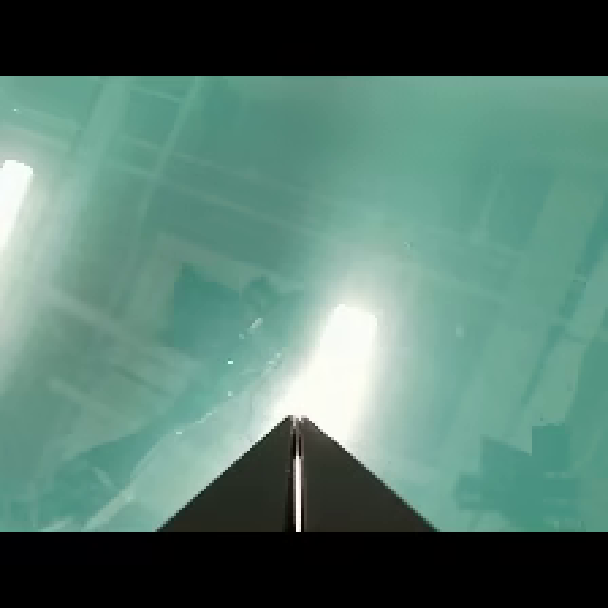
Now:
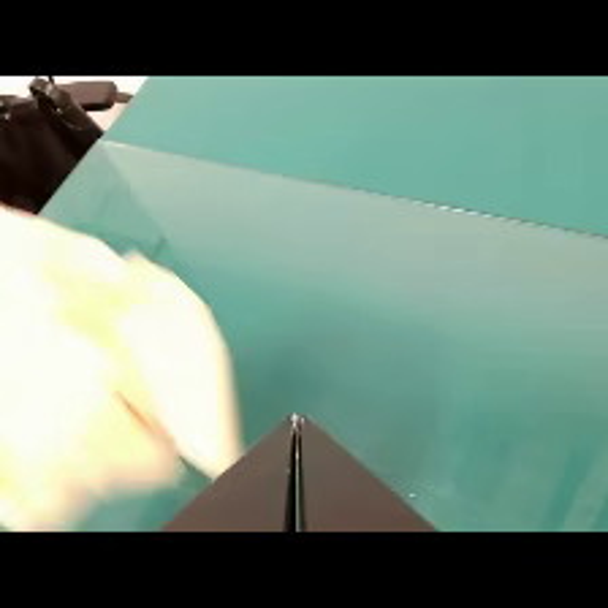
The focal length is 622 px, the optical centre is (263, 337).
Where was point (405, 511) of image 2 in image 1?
on the gripper
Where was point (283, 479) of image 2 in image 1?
on the gripper
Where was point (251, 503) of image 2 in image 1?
on the gripper
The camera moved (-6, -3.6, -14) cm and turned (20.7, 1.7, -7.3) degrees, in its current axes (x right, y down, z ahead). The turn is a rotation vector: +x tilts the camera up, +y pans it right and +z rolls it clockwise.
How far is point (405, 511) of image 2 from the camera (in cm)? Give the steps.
In image 1: it moves with the camera, so can't triangulate
Depth by eye ≈ 11.2 cm
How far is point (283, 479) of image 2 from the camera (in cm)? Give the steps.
In image 1: it moves with the camera, so can't triangulate
Depth by eye ≈ 12.6 cm
